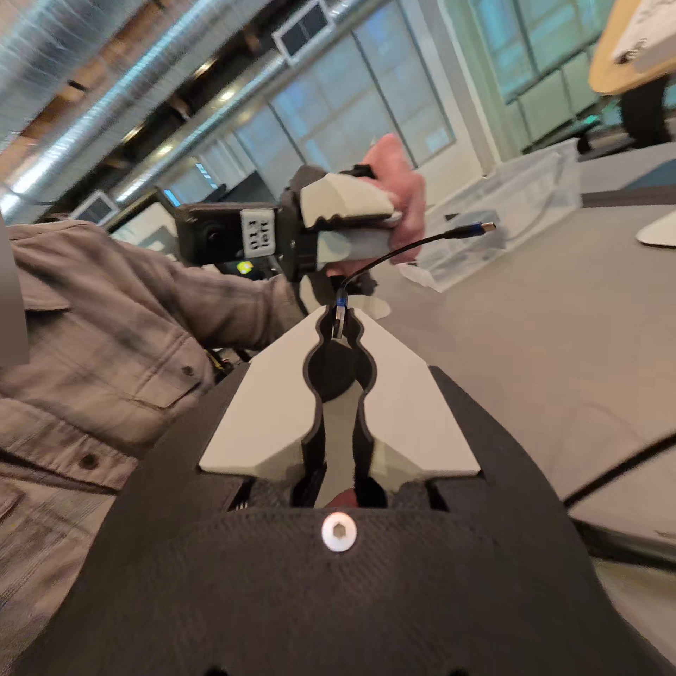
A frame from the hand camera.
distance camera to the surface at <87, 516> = 22 cm.
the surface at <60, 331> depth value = 28 cm.
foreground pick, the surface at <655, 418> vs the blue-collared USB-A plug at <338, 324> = The blue-collared USB-A plug at <338, 324>.
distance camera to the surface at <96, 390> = 27 cm.
